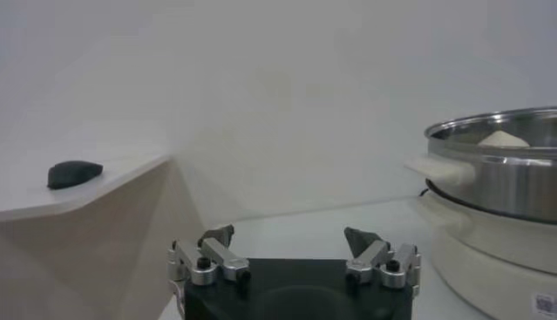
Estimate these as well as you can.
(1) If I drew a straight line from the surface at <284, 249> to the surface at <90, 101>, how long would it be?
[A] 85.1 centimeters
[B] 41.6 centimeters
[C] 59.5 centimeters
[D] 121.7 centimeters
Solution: [C]
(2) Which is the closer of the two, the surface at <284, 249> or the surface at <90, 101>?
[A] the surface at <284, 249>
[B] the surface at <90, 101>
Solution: [A]
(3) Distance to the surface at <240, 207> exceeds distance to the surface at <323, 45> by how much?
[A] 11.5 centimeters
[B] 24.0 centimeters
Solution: [A]
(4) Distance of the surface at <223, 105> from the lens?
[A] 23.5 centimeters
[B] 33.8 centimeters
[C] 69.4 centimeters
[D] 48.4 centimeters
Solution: [C]
